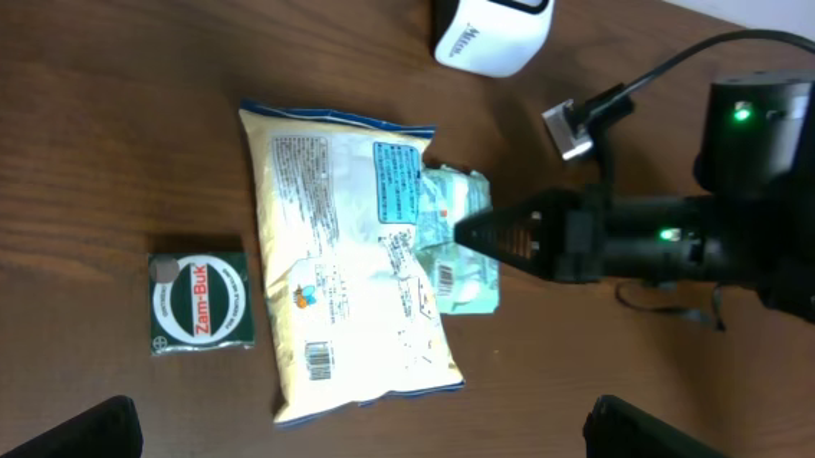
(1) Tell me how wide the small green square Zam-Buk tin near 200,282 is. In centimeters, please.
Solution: 5.9
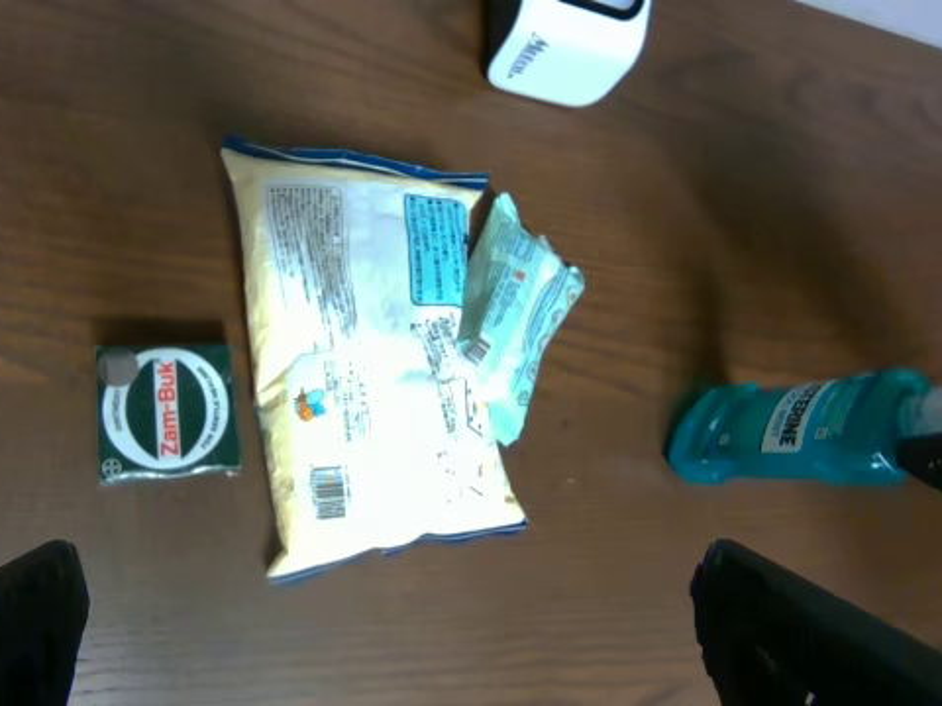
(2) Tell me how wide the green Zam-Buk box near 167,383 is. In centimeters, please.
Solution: 5.9
